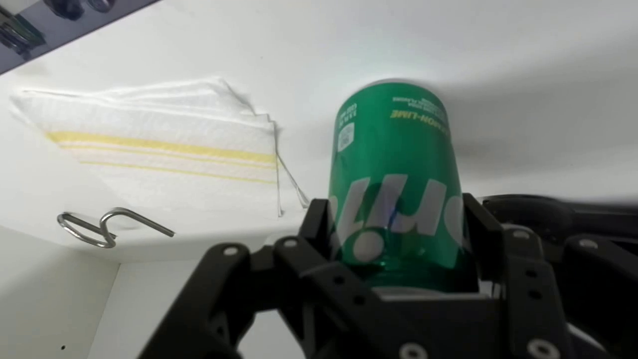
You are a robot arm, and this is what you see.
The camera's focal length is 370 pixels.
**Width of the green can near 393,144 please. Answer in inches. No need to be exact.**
2 in

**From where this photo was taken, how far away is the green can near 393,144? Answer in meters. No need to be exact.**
0.15 m

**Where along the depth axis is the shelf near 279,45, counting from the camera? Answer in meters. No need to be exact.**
0.16 m

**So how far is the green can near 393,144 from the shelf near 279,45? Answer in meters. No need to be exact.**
0.07 m

